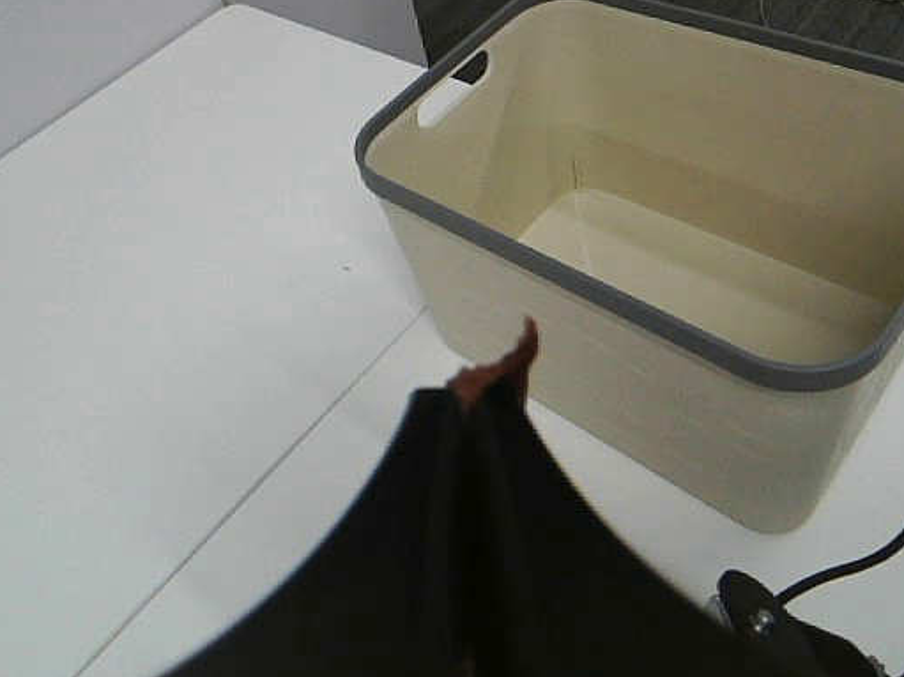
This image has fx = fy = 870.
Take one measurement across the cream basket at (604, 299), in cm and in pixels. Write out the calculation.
True size ~ 30.8 cm
Edges: (540, 400), (759, 29)
Apparent size = sqrt((759 - 540)**2 + (400 - 29)**2) = 431 px
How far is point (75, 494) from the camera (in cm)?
69.9
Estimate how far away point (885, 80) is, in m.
0.558
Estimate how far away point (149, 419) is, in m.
0.737
